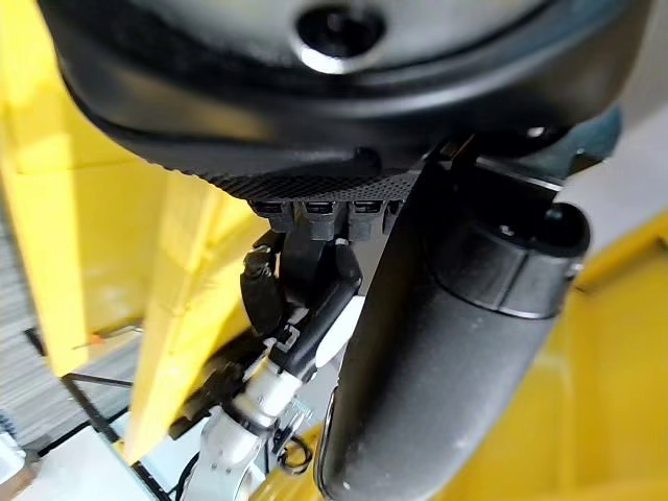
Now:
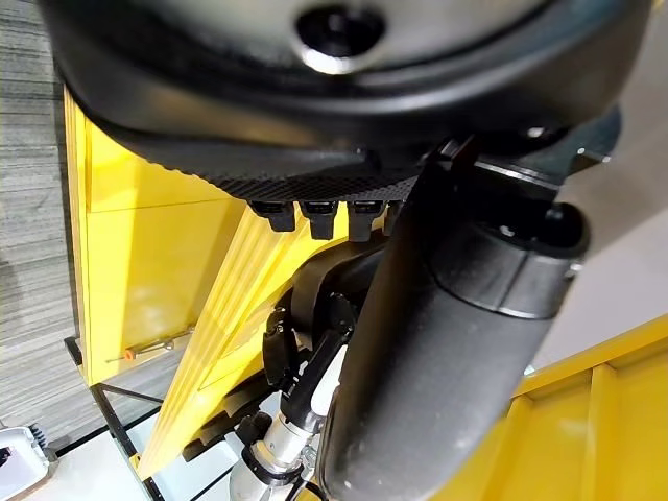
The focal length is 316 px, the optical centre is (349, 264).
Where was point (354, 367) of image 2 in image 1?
on the gripper
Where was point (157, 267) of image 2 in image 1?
[109, 240]
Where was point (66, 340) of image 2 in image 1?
[24, 333]
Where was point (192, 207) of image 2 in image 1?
[138, 168]
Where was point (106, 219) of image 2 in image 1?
[41, 185]
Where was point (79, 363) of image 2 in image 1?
[44, 355]
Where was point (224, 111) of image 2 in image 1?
on the gripper
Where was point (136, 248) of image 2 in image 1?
[81, 219]
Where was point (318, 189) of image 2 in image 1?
on the gripper
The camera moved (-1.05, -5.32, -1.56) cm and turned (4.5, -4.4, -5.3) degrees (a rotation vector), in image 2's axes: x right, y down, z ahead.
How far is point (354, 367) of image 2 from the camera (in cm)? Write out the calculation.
In image 1: it moves with the camera, so can't triangulate
Estimated depth ≈ 8.4 cm
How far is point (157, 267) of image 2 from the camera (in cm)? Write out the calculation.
In image 1: (109, 240)
Lens distortion: small
Corrected for the turn = (109, 240) rotated by (-4.5, 4.4, 5.3) degrees = (148, 246)
Disparity in y = 246 - 267 = -21 px
Pixels from centre = 246 - 264 = -18 px
Depth = (focal length * move down - pixels from centre * move ahead) / disparity = (316 * (-5.32) - (-18) * (-1.56)) / (-21) = (-1681.12 - 28.08) / (-21) = -1709.2 / (-21) = 81.4 cm
